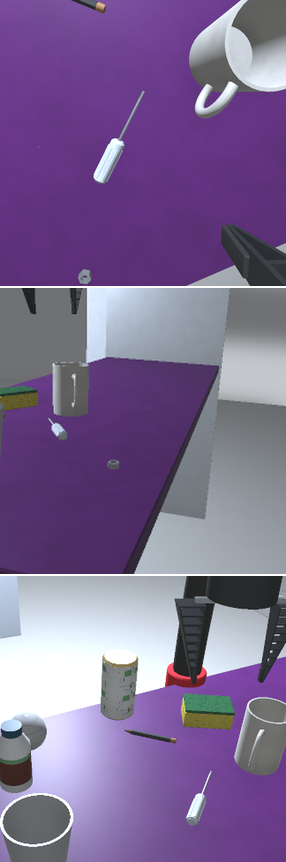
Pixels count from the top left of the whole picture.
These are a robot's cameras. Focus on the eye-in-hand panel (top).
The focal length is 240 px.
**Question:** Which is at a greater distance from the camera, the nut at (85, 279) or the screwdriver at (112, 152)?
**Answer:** the nut

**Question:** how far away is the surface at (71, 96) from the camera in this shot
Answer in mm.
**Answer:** roughly 291 mm

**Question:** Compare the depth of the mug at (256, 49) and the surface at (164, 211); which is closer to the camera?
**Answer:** the mug at (256, 49)

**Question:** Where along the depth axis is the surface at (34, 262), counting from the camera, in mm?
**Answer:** roughly 333 mm

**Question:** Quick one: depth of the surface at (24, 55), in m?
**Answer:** roughly 0.278 m

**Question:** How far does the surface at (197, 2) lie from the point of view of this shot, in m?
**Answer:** roughly 0.279 m

